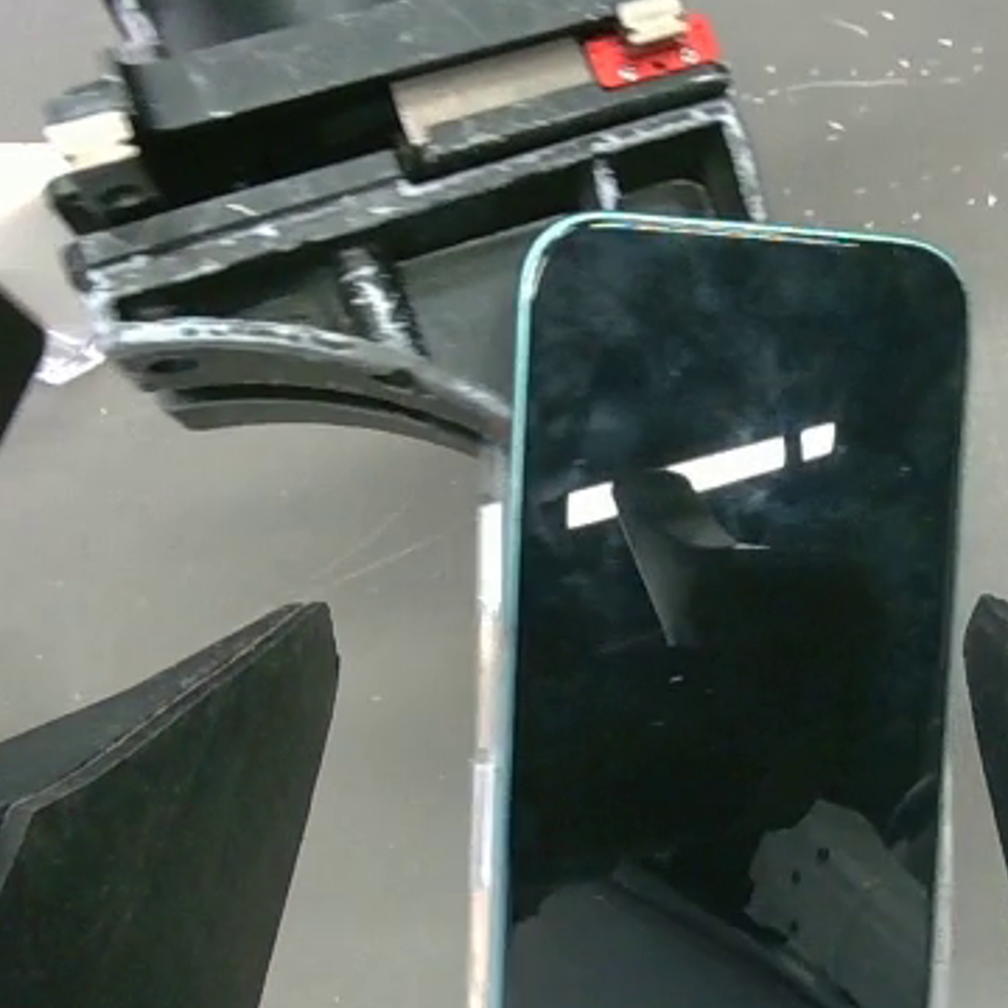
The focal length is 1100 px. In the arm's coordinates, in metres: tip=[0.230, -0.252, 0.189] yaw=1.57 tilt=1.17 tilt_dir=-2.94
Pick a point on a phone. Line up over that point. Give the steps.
Phone: at (709, 950)
Spot straight below the gripper: (672, 639)
Error right in the picture ≈ -0.001 m
Error up in the picture ≈ -0.043 m
Picture right, in the arm's axes = (cos(yaw), sin(yaw)) = (cos(1.57), sin(1.57)) = (0.001, 1.000)
Picture up, in the arm's axes = (-sin(yaw), cos(yaw)) = (-1.000, 0.001)
Move = error right × picture right + error up × picture up = -0.001 × (0.001, 1.000) + (-0.043) × (-1.000, 0.001) = (0.043, -0.001) m
Goal = tip + move = (0.230, -0.252) + (0.043, -0.001) = (0.273, -0.253) m
Distance to move = √(0.043² + (-0.001)²) = 0.043 m
Lined up already (within 0.02 m)? 0.043 ≥ 0.02, so no
